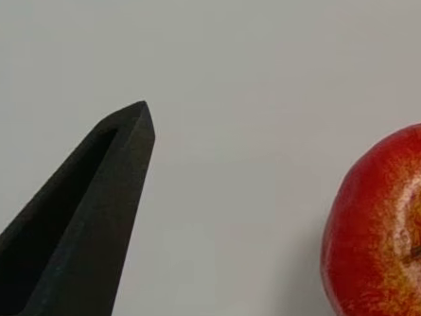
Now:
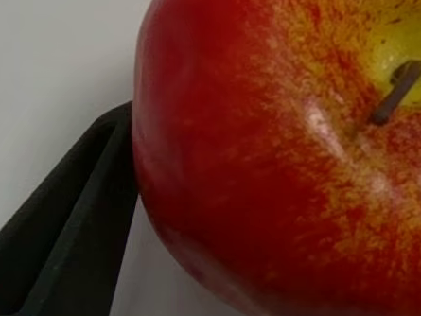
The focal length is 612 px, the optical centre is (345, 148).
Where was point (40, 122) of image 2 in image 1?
[311, 255]
